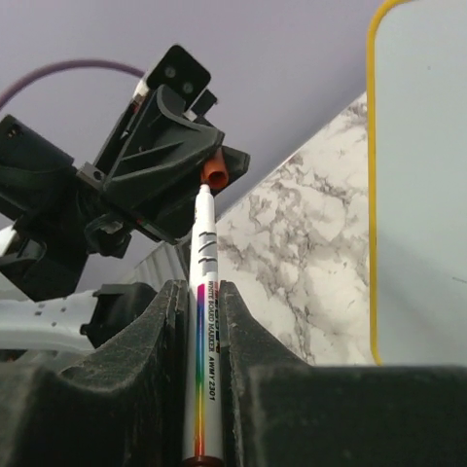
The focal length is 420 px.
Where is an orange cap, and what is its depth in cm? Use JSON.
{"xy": [215, 172], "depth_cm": 21.1}
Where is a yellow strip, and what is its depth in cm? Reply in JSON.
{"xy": [373, 140], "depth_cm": 28.8}
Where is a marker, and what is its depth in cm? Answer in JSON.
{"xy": [203, 401], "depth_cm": 9.8}
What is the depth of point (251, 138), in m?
0.719
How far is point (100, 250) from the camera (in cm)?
34.1
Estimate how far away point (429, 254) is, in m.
0.258
